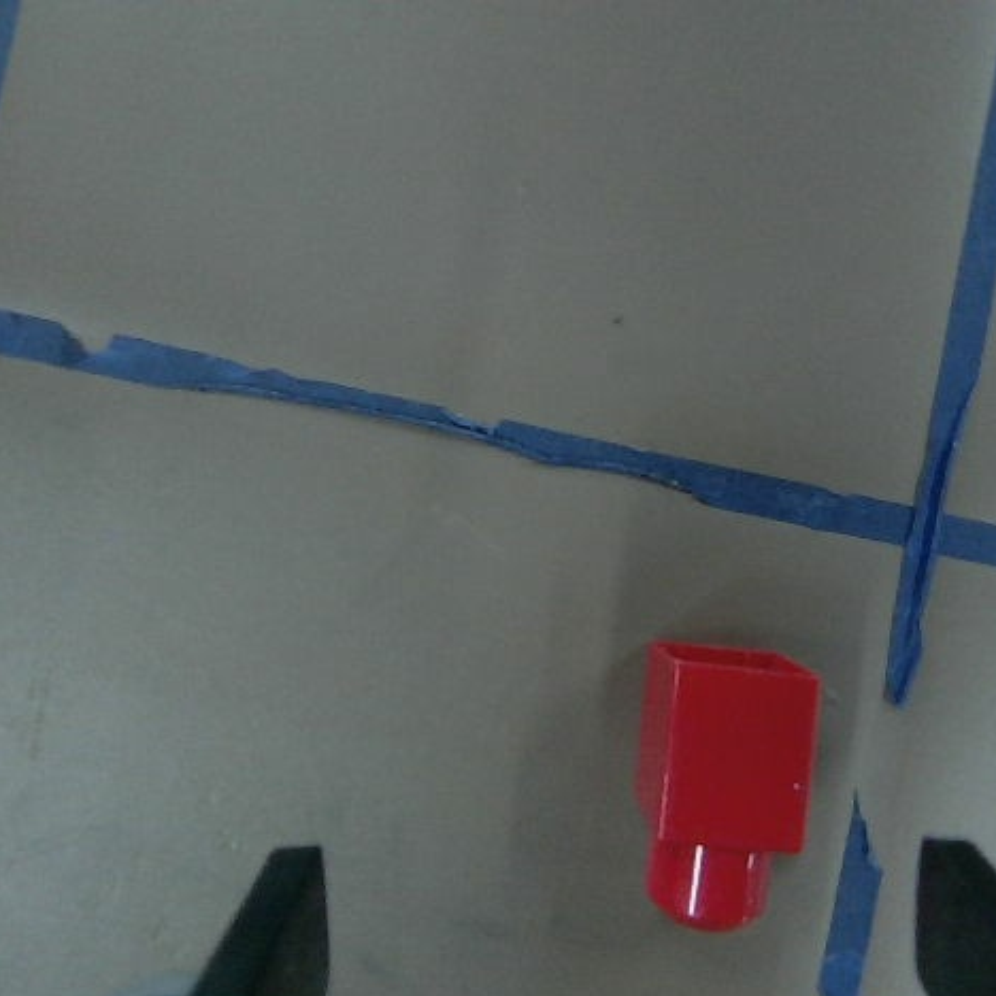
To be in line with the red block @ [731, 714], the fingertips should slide 3 cm to the right.
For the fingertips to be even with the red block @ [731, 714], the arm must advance 4 cm.
